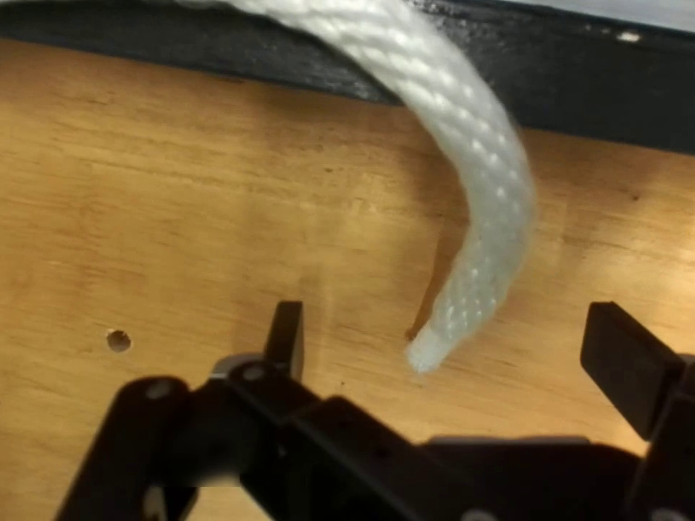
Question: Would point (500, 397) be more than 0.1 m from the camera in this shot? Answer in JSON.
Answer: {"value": true}

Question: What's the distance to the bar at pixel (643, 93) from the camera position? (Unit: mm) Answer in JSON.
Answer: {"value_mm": 132}

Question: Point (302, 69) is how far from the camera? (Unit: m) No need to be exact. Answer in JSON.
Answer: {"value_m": 0.13}

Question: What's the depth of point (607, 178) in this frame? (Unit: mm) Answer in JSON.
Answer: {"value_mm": 194}

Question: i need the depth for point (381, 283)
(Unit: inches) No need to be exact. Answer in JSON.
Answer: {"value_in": 8}

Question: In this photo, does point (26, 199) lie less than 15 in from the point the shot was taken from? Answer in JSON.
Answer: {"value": true}

